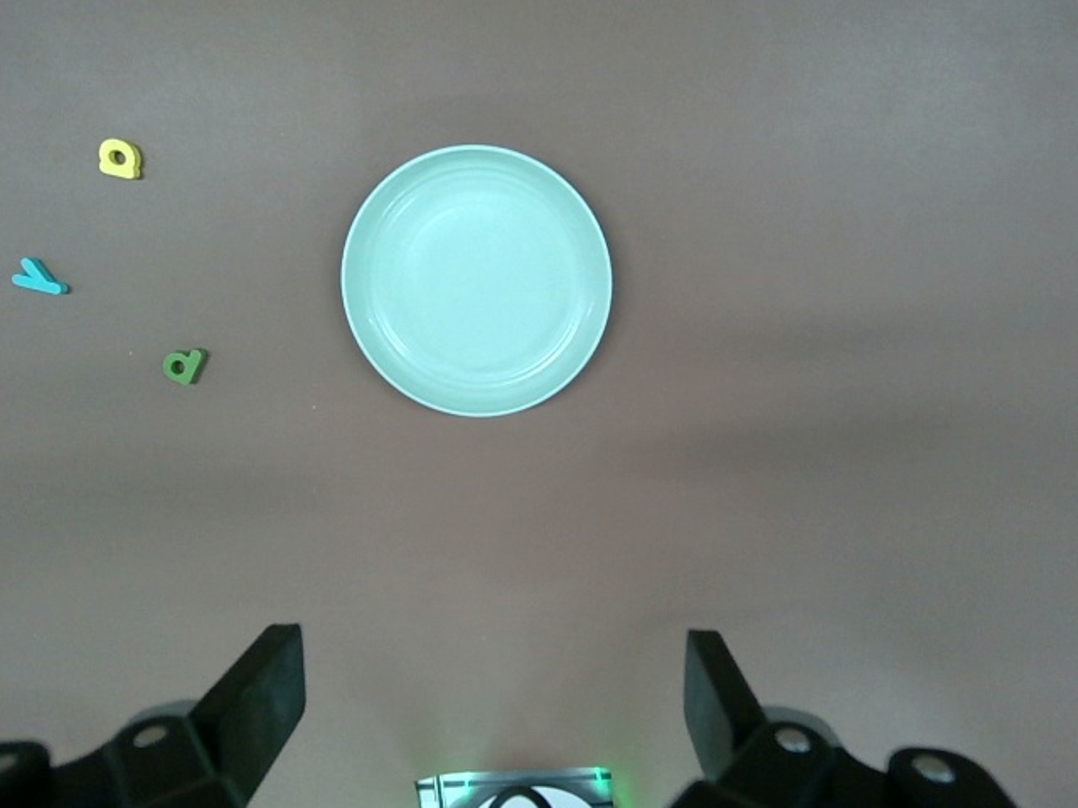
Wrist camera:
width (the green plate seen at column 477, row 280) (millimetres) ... 200
